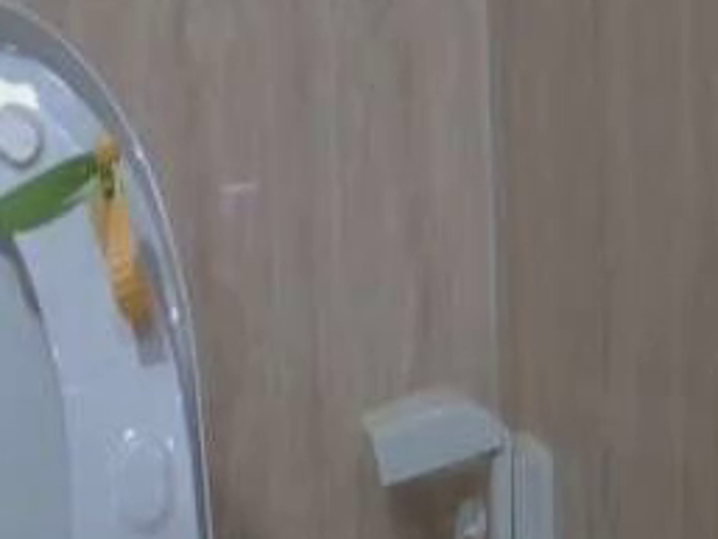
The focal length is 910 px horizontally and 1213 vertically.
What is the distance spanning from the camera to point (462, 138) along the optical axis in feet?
3.202

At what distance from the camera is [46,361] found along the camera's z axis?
627 mm

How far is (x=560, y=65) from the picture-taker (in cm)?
79.0

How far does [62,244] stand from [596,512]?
44.7 centimetres

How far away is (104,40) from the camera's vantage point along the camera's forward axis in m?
0.909

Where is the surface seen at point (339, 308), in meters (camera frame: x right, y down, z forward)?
(-0.026, 0.030, 0.956)

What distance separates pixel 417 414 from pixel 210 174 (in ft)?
0.923

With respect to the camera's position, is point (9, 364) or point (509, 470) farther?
point (509, 470)

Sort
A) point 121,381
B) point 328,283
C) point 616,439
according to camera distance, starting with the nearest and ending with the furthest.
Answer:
point 121,381, point 616,439, point 328,283

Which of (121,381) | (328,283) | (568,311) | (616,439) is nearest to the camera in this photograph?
(121,381)

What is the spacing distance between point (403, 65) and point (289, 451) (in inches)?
12.71

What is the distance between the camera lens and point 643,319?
660 mm

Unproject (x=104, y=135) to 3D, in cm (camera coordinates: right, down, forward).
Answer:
(-17.7, -7.0, 60.9)

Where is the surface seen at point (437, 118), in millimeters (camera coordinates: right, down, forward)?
(74, -117, 971)

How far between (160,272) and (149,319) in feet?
0.101

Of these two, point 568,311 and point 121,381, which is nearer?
point 121,381

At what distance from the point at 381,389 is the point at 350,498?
0.303 feet

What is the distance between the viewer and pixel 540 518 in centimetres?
83.8

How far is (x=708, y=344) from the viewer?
579 mm

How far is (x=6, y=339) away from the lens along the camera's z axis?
0.625 m

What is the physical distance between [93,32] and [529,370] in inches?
19.68

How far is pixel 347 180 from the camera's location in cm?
95.6

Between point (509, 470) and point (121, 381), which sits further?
point (509, 470)
